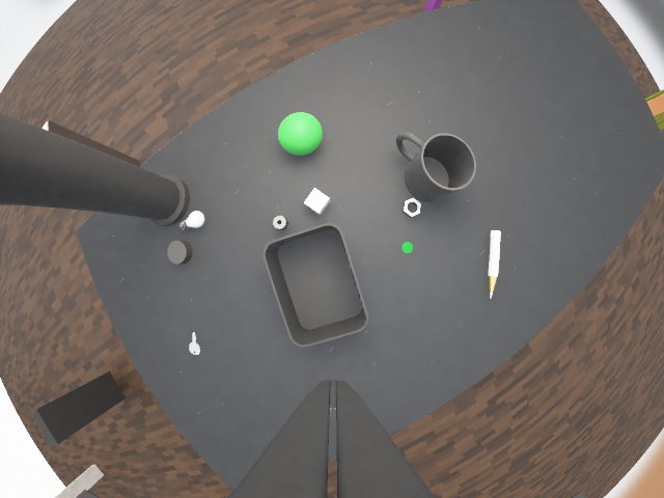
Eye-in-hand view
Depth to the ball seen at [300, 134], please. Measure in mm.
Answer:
Roughly 369 millimeters.
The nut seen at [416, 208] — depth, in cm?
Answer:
Roughly 42.2 centimeters.
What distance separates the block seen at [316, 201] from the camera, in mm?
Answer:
Roughly 405 millimeters.
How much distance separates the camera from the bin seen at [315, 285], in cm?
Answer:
Roughly 42.9 centimeters.
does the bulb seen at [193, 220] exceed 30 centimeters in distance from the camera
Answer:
Yes.
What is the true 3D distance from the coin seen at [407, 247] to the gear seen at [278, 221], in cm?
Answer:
Roughly 20.1 centimeters.
